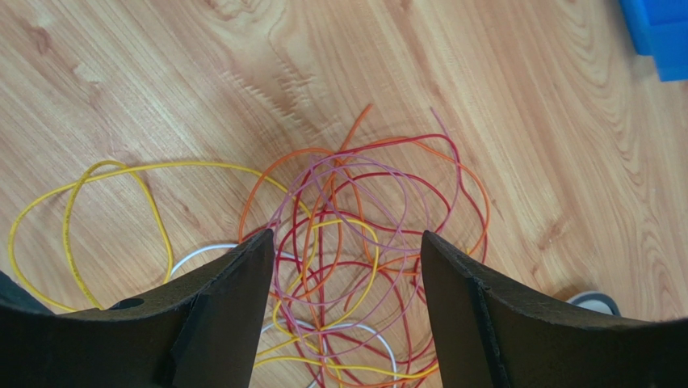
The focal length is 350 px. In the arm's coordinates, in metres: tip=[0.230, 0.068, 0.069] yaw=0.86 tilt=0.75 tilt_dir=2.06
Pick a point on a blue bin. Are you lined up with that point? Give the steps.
Blue bin: pixel (656, 16)
Spot straight below the gripper: (314, 210)
Offset right in the image ≈ 0.223 m
Offset up in the image ≈ 0.122 m
Image right, in the arm's axes = (cos(yaw), sin(yaw)) = (cos(0.86), sin(0.86)) = (0.652, 0.758)
Image up, in the arm's axes = (-sin(yaw), cos(yaw)) = (-0.758, 0.652)
Move = offset right · image right + offset up · image up = 0.223 · (0.652, 0.758) + 0.122 · (-0.758, 0.652) = (0.053, 0.249) m
Goal = tip + move = (0.230, 0.068) + (0.053, 0.249) = (0.283, 0.317) m
Length of the move = √(0.053² + 0.249²) = 0.255 m
Lined up (within 0.02 m)? 0.255 ≥ 0.02, so no
